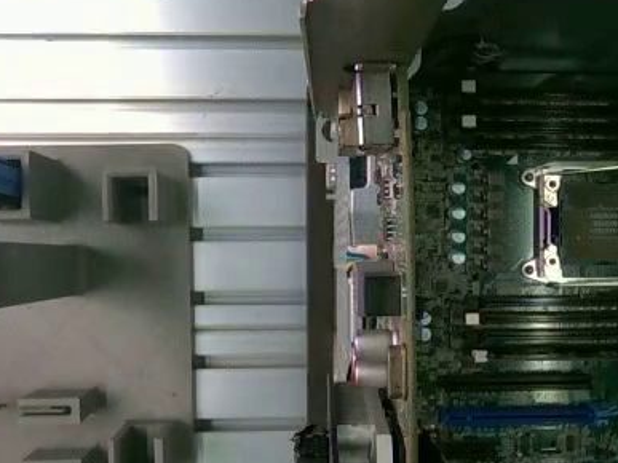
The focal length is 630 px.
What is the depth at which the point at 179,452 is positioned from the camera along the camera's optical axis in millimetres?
378

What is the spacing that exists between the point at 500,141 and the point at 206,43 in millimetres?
189

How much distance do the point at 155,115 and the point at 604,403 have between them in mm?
326

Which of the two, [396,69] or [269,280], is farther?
[269,280]

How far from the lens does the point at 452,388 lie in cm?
36.9

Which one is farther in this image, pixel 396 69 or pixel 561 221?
pixel 561 221

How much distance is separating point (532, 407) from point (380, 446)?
0.286 meters

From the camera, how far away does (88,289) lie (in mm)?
386

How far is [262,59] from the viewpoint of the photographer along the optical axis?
0.397m

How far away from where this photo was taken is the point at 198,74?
39.7 cm

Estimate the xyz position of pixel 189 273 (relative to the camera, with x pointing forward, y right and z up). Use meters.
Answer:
(0.388, -0.073, -0.026)

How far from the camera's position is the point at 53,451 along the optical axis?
14.78 inches

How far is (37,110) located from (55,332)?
0.449ft

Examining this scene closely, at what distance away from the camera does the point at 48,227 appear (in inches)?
15.22

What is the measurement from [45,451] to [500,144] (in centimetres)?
32.9

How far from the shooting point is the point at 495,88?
372mm

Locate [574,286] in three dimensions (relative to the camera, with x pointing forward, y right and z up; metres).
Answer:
(0.371, 0.160, -0.033)

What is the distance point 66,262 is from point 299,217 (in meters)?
0.138

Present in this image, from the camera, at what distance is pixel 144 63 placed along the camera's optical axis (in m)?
0.397

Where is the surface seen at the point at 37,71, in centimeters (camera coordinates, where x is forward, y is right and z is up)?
(39.8, -16.7, 9.8)

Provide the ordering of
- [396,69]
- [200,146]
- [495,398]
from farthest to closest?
[200,146] → [495,398] → [396,69]

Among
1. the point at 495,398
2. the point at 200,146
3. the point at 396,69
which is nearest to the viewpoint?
the point at 396,69

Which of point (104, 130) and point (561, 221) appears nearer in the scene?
point (561, 221)
